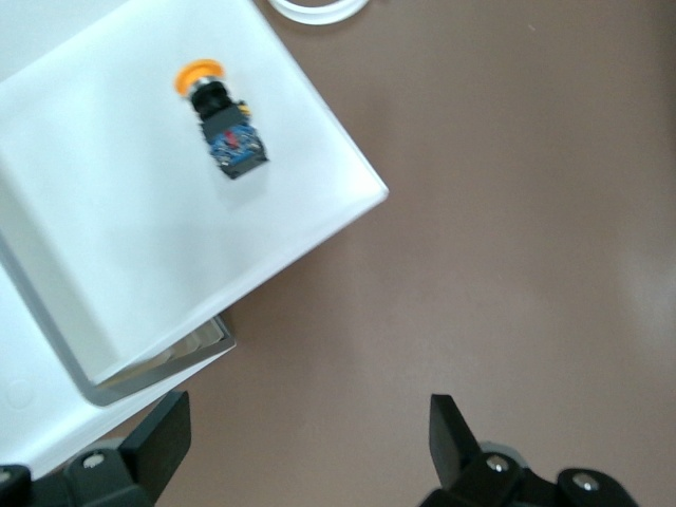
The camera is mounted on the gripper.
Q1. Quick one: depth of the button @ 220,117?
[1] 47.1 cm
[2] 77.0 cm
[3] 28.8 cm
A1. 3

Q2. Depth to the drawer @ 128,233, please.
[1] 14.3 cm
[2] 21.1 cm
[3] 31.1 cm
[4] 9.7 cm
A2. 3

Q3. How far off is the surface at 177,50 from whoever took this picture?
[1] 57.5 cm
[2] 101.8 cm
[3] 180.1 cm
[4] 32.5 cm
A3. 4

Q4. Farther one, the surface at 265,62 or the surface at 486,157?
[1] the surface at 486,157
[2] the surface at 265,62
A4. 1

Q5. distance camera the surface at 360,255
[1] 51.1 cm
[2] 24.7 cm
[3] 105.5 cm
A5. 1

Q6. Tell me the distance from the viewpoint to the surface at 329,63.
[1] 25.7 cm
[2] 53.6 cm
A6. 2

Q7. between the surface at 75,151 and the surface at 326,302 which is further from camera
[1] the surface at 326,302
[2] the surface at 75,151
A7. 1

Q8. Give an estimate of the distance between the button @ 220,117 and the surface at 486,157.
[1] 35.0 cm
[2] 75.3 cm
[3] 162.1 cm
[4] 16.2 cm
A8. 1

